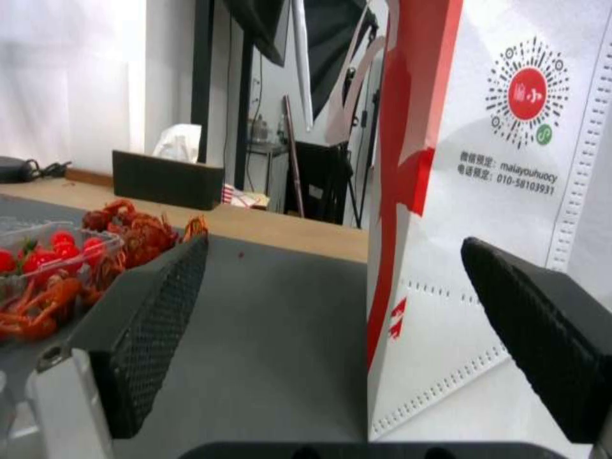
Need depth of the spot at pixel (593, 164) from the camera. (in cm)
17.4 cm
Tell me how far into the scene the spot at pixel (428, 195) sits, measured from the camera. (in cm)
18.7 cm
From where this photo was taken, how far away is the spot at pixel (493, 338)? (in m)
0.195 m
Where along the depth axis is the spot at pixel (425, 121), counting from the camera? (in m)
0.185 m
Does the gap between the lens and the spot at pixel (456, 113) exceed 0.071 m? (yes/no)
yes
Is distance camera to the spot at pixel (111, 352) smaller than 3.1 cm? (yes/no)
no
